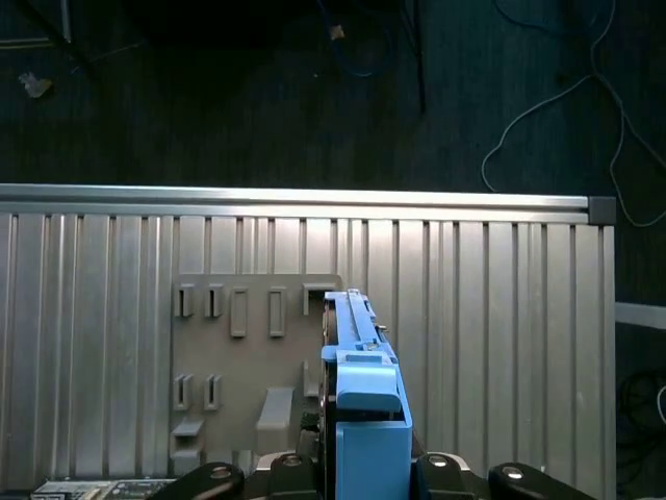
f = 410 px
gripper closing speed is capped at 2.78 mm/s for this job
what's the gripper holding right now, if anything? nothing
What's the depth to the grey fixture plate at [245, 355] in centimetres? Close to 50.7 centimetres.
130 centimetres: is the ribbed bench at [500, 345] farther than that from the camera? no
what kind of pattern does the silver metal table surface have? parallel ridges and grooves
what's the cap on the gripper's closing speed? 2.78 mm/s
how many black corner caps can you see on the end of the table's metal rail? one
